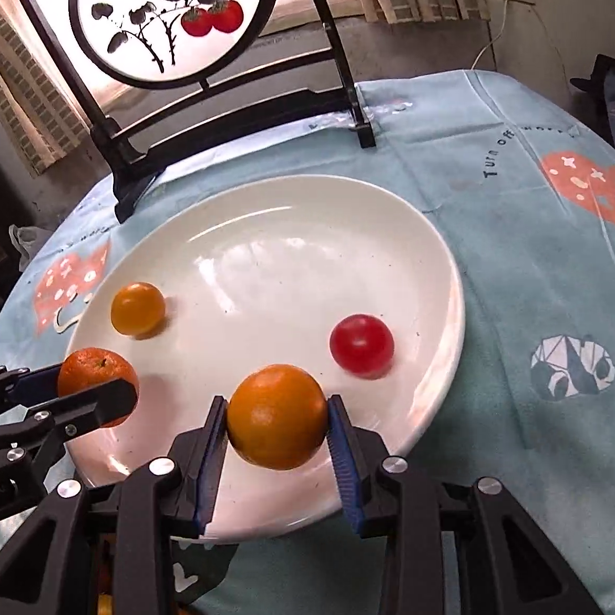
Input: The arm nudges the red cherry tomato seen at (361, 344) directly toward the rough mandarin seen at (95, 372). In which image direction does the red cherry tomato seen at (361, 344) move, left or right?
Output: left
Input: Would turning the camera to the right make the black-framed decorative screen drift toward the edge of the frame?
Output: yes
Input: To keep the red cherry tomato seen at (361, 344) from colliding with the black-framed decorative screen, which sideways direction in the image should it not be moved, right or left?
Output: left
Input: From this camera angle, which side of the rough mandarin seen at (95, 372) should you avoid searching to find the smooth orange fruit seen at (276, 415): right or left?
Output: left
